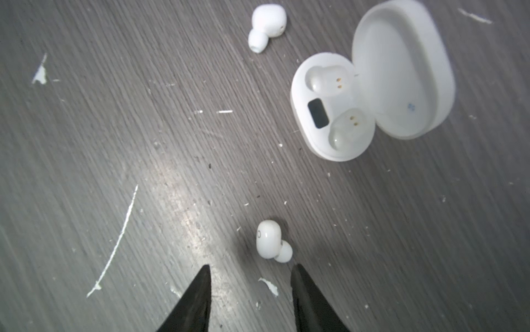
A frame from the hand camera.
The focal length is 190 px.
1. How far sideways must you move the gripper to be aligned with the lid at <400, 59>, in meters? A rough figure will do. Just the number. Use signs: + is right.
0.07
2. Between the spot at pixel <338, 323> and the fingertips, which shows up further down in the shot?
The spot at pixel <338, 323>.
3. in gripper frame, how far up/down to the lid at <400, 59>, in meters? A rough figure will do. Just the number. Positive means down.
-0.09
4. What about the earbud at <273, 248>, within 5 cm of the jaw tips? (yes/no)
Yes.
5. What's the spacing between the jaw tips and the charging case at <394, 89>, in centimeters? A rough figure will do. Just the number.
11
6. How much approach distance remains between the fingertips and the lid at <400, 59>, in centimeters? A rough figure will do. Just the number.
3
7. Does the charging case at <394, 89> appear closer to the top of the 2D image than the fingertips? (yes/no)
Yes.
